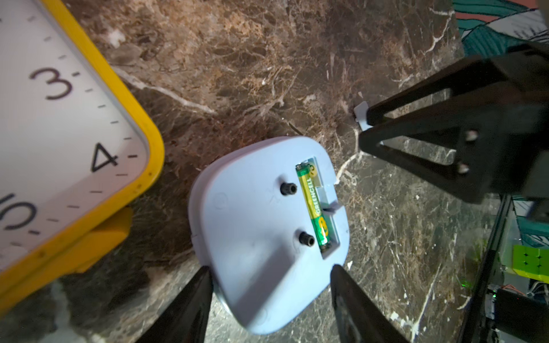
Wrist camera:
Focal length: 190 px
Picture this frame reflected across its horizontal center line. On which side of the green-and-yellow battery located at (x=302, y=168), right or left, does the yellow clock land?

left

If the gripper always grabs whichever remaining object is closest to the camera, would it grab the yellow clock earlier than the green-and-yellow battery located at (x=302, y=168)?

yes

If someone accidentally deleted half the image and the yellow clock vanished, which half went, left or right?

left

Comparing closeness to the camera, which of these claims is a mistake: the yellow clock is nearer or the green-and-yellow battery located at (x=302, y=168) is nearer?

the green-and-yellow battery is nearer

